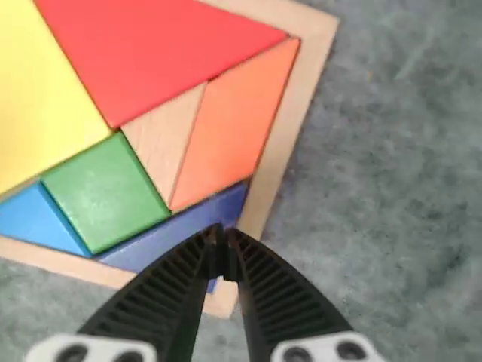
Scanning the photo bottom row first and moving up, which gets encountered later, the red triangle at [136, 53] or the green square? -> the red triangle
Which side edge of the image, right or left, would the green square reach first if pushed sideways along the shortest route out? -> left
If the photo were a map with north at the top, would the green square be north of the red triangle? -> no
